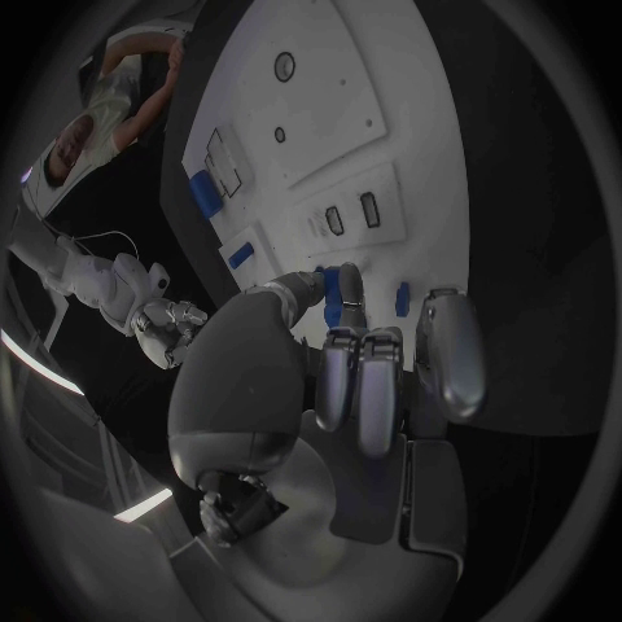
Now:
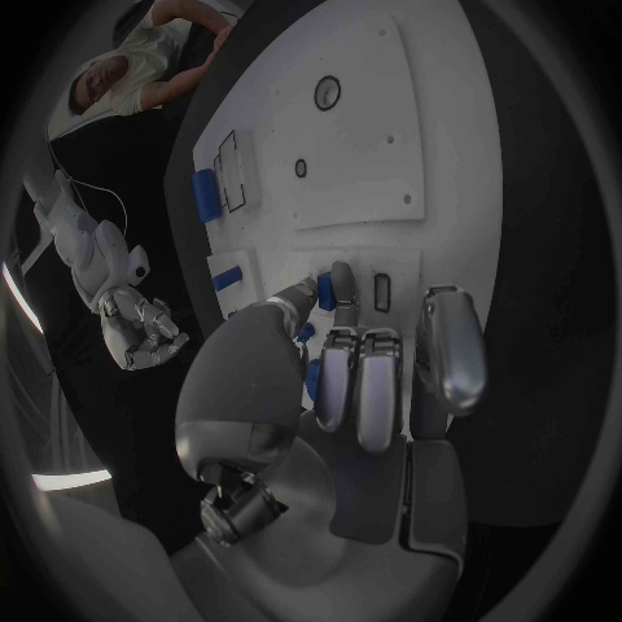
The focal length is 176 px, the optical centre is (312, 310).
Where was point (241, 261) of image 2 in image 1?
[249, 235]
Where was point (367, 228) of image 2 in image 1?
[345, 161]
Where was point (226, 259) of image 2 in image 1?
[236, 241]
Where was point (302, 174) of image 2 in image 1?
[282, 139]
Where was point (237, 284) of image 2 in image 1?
[250, 258]
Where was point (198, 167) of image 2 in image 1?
[192, 173]
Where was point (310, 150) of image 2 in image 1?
[283, 117]
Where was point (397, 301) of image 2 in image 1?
[383, 210]
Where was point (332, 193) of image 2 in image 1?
[309, 144]
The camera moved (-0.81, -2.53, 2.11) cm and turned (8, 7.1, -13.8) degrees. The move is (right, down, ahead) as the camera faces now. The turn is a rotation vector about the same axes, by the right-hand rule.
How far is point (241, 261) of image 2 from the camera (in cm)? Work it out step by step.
Same point in image 1: (249, 235)
Lens distortion: too large to triangulate
Depth by eye ≈ 21.3 cm
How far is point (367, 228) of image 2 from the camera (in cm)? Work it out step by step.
Same point in image 1: (345, 161)
Lens distortion: too large to triangulate
Depth by eye ≈ 11.9 cm
